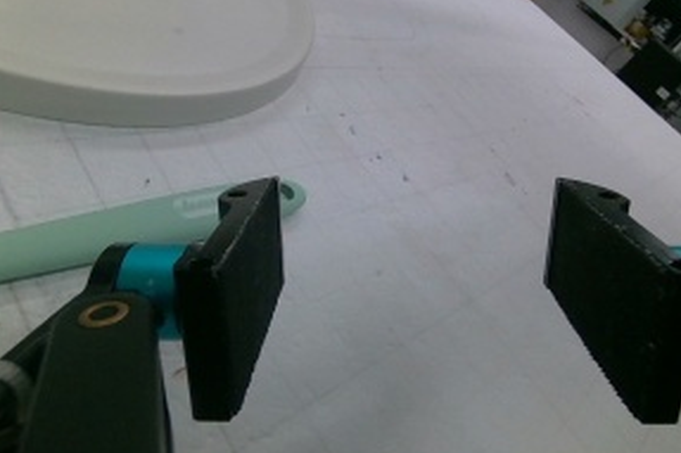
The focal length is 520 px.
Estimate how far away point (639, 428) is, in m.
0.184
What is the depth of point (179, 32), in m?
0.185
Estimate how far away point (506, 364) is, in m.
0.171
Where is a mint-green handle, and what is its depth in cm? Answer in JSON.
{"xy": [58, 245], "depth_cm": 11.5}
